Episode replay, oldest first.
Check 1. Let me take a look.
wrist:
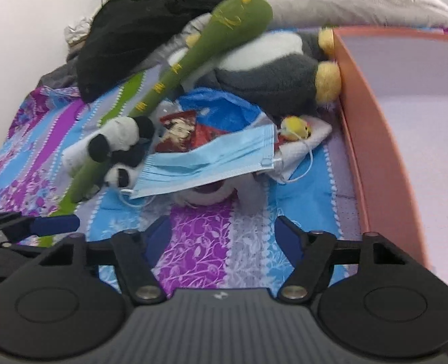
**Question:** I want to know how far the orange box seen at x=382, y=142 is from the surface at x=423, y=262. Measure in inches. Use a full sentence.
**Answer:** From the orange box seen at x=382, y=142 to the surface at x=423, y=262 it is 3.8 inches.

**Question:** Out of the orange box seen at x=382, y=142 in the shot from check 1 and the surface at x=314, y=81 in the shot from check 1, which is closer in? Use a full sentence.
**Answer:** The nearer to the camera, of the orange box seen at x=382, y=142 in the shot from check 1 and the surface at x=314, y=81 in the shot from check 1, is the orange box seen at x=382, y=142 in the shot from check 1.

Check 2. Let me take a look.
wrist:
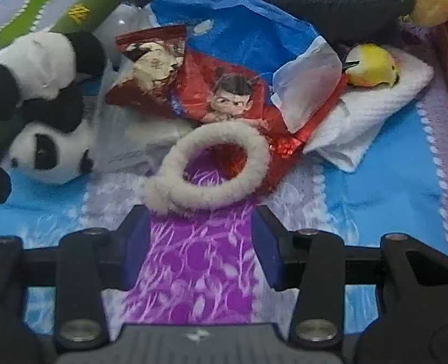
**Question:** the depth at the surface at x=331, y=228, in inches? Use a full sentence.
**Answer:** The z-distance from the camera to the surface at x=331, y=228 is 8.9 inches.

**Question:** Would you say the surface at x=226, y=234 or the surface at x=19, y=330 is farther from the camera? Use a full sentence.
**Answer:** Between the surface at x=226, y=234 and the surface at x=19, y=330, the greater distance from the camera belongs to the surface at x=226, y=234.

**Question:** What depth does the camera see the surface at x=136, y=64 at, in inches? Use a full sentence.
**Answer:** The camera sees the surface at x=136, y=64 at a depth of 10.0 inches.

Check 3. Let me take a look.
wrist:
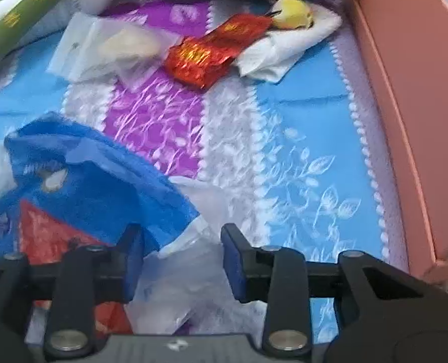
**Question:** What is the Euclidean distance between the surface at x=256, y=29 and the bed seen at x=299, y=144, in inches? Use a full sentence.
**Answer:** distance from the surface at x=256, y=29 to the bed seen at x=299, y=144 is roughly 5.0 inches

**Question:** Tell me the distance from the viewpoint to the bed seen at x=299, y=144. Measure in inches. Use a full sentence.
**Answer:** The bed seen at x=299, y=144 appears at a camera distance of 9.9 inches.

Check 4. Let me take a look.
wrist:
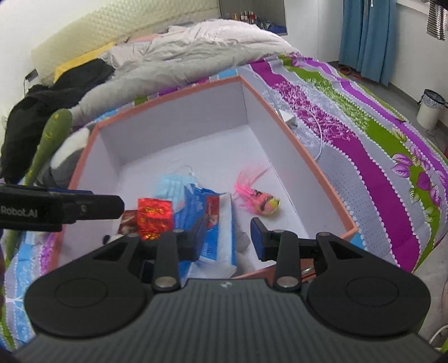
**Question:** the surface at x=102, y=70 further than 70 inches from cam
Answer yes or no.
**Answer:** no

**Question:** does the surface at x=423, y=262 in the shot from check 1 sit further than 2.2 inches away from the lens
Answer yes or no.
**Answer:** yes

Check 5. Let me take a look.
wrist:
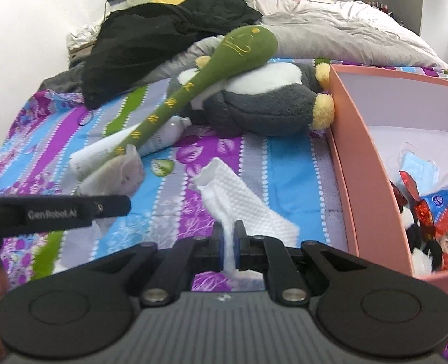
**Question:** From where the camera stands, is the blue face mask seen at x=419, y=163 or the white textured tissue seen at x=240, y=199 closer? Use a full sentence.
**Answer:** Measured from the camera, the closer of the blue face mask seen at x=419, y=163 and the white textured tissue seen at x=240, y=199 is the white textured tissue.

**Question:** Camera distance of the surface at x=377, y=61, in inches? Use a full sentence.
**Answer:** The distance from the camera to the surface at x=377, y=61 is 19.8 inches.

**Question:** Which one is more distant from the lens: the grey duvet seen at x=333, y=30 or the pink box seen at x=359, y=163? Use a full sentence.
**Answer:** Of the grey duvet seen at x=333, y=30 and the pink box seen at x=359, y=163, the one with the larger depth is the grey duvet.

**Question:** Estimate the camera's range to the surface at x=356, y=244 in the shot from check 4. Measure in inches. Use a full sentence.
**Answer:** Along the camera's viewing axis, the surface at x=356, y=244 in the shot from check 4 is 8.9 inches out.

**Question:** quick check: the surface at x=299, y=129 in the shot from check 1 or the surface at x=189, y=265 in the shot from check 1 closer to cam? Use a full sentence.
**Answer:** From the camera's viewpoint, the closer of the surface at x=299, y=129 in the shot from check 1 and the surface at x=189, y=265 in the shot from check 1 is the surface at x=189, y=265 in the shot from check 1.

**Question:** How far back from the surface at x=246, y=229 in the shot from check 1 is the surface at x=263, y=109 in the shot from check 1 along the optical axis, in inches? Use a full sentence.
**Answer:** Seen from the camera, the surface at x=263, y=109 in the shot from check 1 lies further off than the surface at x=246, y=229 in the shot from check 1 by about 1.9 inches.

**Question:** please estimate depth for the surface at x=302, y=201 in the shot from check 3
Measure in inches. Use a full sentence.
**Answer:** From where the picture was taken, the surface at x=302, y=201 in the shot from check 3 is about 9.0 inches away.

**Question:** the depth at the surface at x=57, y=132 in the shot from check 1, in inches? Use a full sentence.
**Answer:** The range from the camera to the surface at x=57, y=132 in the shot from check 1 is 21.0 inches.

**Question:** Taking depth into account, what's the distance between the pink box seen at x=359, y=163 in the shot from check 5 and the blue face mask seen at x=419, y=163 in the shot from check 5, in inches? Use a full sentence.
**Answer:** The pink box seen at x=359, y=163 in the shot from check 5 and the blue face mask seen at x=419, y=163 in the shot from check 5 are 6.7 inches apart.

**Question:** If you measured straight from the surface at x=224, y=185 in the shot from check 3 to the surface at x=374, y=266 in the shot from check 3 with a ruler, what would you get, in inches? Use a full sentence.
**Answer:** The surface at x=374, y=266 in the shot from check 3 lies at a distance from the surface at x=224, y=185 in the shot from check 3 of about 6.3 inches.

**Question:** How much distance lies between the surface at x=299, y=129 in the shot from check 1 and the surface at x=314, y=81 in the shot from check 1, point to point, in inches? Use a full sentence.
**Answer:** Measured point to point, the surface at x=299, y=129 in the shot from check 1 and the surface at x=314, y=81 in the shot from check 1 are 2.5 inches apart.

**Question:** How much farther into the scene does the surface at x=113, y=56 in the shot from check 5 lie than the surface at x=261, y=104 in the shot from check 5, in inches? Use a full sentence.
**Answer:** The depth of the surface at x=113, y=56 in the shot from check 5 exceeds that of the surface at x=261, y=104 in the shot from check 5 by 7.2 inches.

